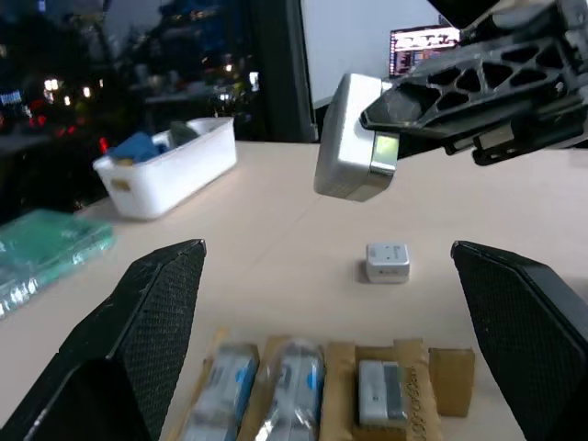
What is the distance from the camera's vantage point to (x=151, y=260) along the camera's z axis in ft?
0.26

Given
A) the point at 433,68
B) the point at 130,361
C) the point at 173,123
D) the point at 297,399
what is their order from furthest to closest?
1. the point at 173,123
2. the point at 297,399
3. the point at 433,68
4. the point at 130,361

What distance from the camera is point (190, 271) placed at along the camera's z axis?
91 millimetres

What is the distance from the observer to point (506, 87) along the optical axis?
109mm

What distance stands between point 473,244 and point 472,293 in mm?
12

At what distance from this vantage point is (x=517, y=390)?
72mm

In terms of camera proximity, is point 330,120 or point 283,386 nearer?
point 330,120

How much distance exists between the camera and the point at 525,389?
0.228 ft

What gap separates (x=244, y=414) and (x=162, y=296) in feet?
0.53

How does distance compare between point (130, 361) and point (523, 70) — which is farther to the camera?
point (523, 70)

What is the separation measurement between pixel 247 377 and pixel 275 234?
0.26 meters

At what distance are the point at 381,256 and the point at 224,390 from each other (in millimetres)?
199

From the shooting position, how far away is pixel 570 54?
0.371ft

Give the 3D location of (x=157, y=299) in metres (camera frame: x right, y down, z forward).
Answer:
(-0.026, 0.015, 0.070)

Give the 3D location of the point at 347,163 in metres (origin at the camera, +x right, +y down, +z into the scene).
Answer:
(0.016, -0.018, 0.109)

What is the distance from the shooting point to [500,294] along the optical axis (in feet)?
0.26

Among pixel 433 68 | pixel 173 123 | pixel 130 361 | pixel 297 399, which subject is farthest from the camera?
pixel 173 123

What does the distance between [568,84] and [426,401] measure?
15.7 cm

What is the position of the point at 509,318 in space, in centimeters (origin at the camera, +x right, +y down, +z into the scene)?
(4.5, 2.0, 7.5)

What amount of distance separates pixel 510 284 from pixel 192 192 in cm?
58.2

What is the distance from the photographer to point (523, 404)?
0.07 meters

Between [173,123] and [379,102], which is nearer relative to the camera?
[379,102]

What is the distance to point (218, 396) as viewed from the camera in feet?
0.66
